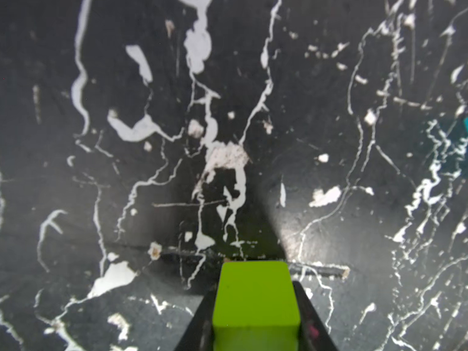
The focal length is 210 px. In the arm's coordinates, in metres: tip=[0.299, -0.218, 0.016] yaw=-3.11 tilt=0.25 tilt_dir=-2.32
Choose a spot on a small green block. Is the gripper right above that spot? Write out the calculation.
Small green block: pixel (256, 319)
Where the gripper would land: (255, 294)
Error right in the image ≈ -0.004 m
Error up in the image ≈ 0.013 m, ignoring height (the point only appears below the landing spot because of the viewpoint)
Image right, in the arm's axes = (cos(yaw), sin(yaw)) = (cos(-3.11), sin(-3.11)) = (-1.000, -0.032)
Image up, in the arm's axes = (-sin(yaw), cos(yaw)) = (0.032, -1.000)
Move = error right · image right + error up · image up = -0.004 · (-1.000, -0.032) + 0.013 · (0.032, -1.000) = (0.004, -0.013) m
Goal = tip + move = (0.299, -0.218) + (0.004, -0.013) = (0.303, -0.231) m
Distance to move = √(0.004² + (-0.013)²) = 0.014 m
Lined up (within 0.02 m)? 0.014 < 0.02, so yes
